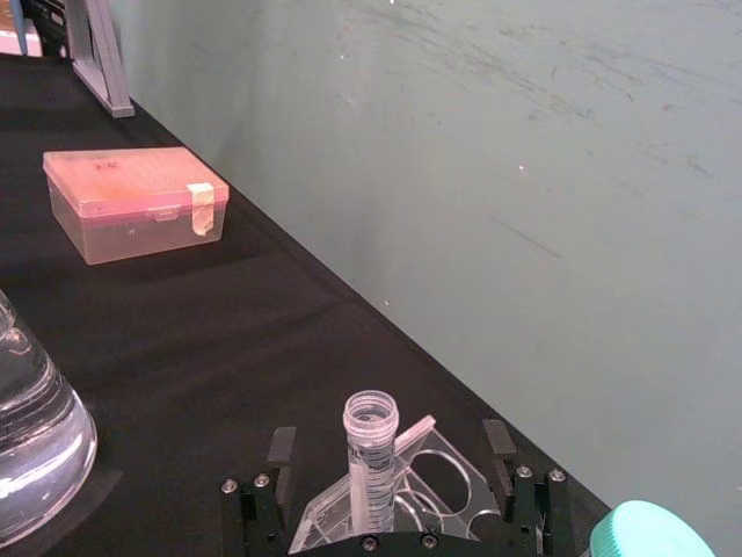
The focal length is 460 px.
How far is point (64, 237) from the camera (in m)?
0.358
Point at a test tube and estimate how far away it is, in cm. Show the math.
Position in the image: (372, 414)
Edge pixels: (349, 463), (393, 463)
Size in pixels = 393 − 349 = 44 px
Physical size ≈ 1.5 cm
Depth = focal length × physical size / size in pixels = 460 × 1.5 / 44 = 15.7 cm
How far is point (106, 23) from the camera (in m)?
0.505
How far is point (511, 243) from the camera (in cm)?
67.4
